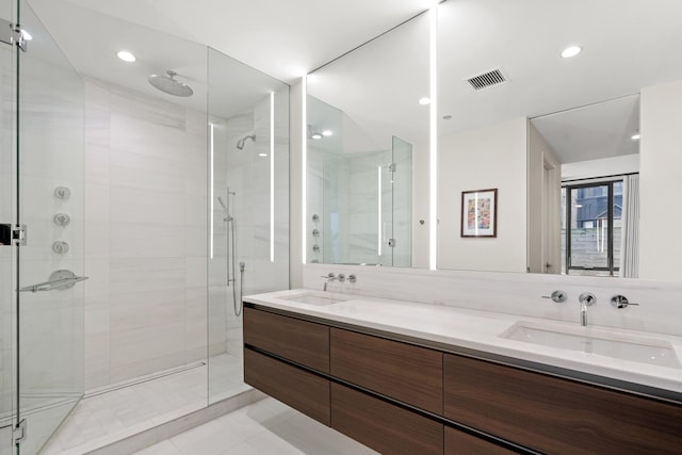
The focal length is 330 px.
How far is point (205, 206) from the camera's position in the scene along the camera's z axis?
133 inches

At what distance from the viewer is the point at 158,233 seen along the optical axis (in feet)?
9.90

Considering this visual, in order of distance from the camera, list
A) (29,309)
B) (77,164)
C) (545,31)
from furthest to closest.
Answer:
(77,164)
(29,309)
(545,31)

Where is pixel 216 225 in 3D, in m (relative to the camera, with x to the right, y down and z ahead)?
(-1.00, -0.02, 2.62)

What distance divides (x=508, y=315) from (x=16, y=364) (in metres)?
2.56

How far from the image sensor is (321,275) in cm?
251

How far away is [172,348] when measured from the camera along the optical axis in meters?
3.05

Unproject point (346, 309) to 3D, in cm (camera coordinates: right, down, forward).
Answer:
(3, 45, 177)

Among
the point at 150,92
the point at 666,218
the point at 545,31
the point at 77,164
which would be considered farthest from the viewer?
the point at 150,92

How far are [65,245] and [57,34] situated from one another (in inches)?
54.1

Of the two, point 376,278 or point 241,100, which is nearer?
point 376,278

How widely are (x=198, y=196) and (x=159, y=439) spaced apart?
6.89ft

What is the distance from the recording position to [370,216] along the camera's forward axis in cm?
233

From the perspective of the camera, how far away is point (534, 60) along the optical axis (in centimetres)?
160

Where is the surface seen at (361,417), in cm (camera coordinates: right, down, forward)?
(10, 87, 150)

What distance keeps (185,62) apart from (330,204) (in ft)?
4.99

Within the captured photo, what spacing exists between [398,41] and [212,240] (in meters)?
2.01

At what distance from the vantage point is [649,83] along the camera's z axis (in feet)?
4.30

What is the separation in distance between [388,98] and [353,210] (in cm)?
82

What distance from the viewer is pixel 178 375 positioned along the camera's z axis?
2920 millimetres

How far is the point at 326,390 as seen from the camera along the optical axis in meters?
1.66

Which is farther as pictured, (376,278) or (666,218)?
(376,278)
